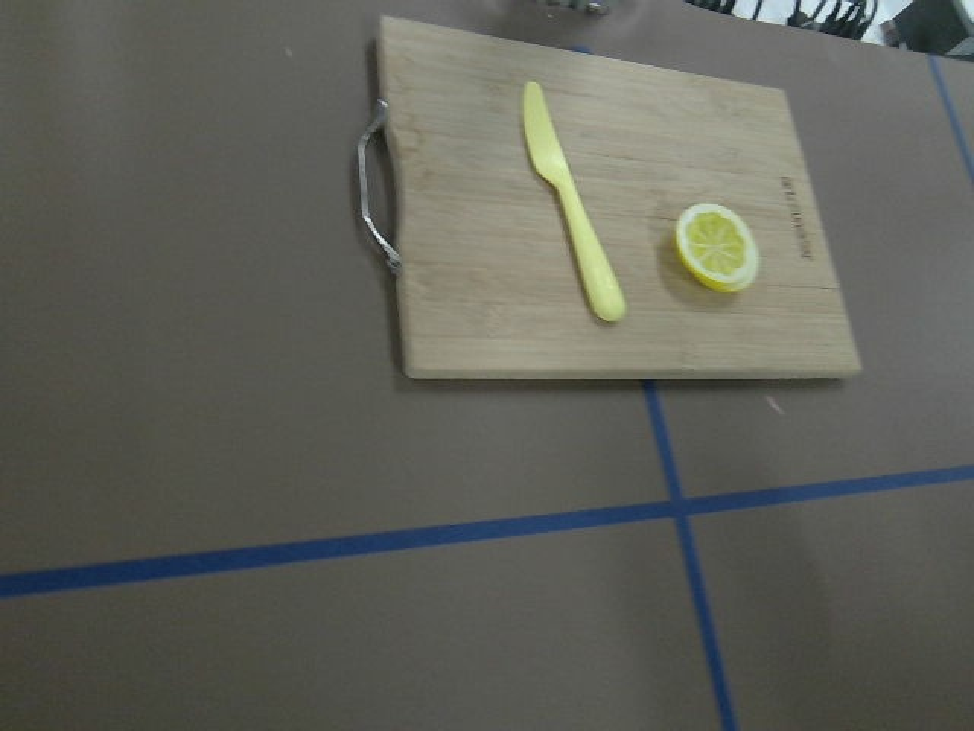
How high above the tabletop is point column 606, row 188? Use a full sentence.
Relative to the tabletop, the height of point column 606, row 188 is 1.5 centimeters.
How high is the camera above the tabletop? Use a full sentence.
The lens's height over the tabletop is 38.0 centimeters.
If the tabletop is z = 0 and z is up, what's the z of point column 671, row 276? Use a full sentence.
Relative to the tabletop, the height of point column 671, row 276 is 1.5 centimeters.
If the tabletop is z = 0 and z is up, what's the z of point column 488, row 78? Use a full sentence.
Point column 488, row 78 is 1.5 centimeters above the tabletop.
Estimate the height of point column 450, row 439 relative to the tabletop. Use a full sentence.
Measured up from the tabletop, point column 450, row 439 is at 0.0 centimeters.
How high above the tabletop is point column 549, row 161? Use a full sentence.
Point column 549, row 161 is 2.0 centimeters above the tabletop.
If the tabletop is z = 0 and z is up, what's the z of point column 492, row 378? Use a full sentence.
Point column 492, row 378 is 0.0 centimeters above the tabletop.
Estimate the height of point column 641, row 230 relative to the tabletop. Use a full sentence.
Point column 641, row 230 is 1.6 centimeters above the tabletop.
